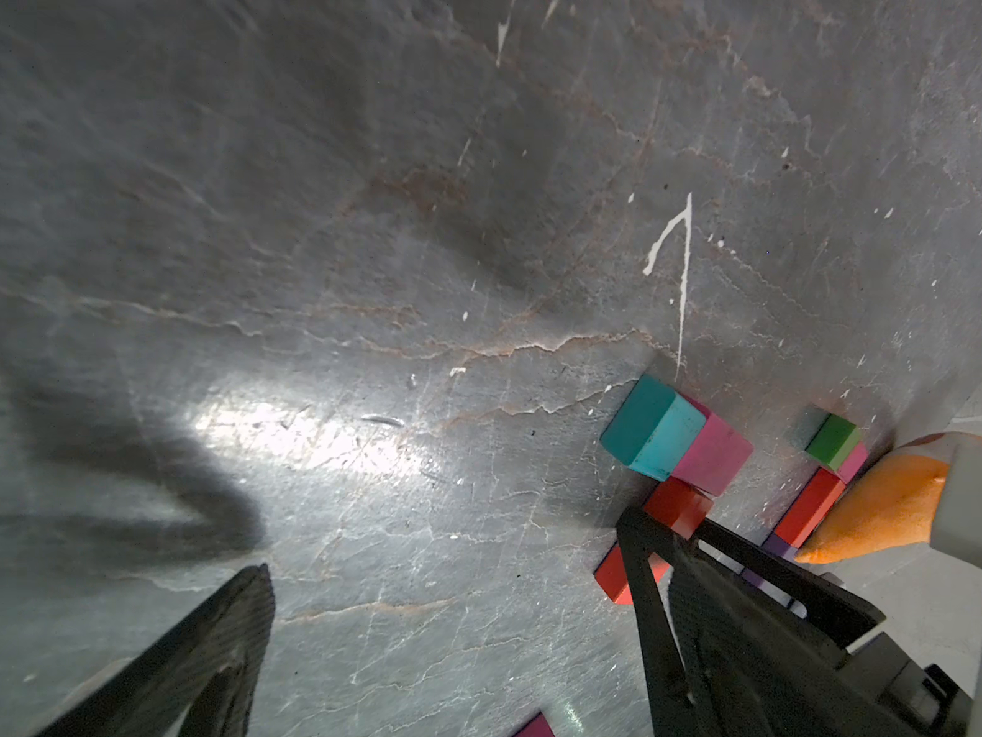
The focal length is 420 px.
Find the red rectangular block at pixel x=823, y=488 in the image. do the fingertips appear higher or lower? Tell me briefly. The fingertips are lower in the image.
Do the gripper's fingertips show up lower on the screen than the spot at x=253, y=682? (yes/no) No.
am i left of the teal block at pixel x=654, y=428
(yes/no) yes
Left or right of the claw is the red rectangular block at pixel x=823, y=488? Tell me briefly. Confirmed: right.
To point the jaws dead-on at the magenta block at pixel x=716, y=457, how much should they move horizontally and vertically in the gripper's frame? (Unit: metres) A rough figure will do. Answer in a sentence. Move 0.10m right and 0.03m down.
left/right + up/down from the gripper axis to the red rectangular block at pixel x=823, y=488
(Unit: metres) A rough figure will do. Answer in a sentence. You'd move 0.27m right and 0.14m down.
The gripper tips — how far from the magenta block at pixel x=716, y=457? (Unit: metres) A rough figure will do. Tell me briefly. 0.13m.
